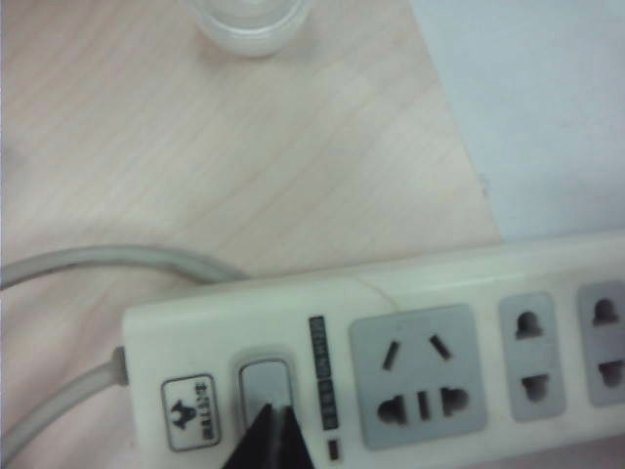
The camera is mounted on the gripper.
Along the gripper's pointing direction, would the power strip lie beyond a 5.8 centimeters advance? Answer yes or no. no
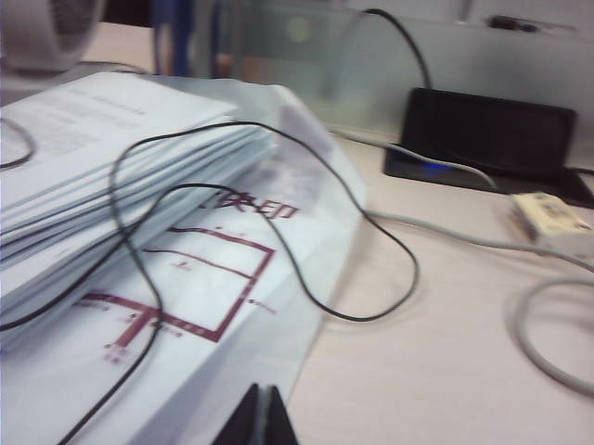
Along the gripper's pointing direction, would the power strip lie beyond a 10 centimeters advance? Answer yes or no. yes
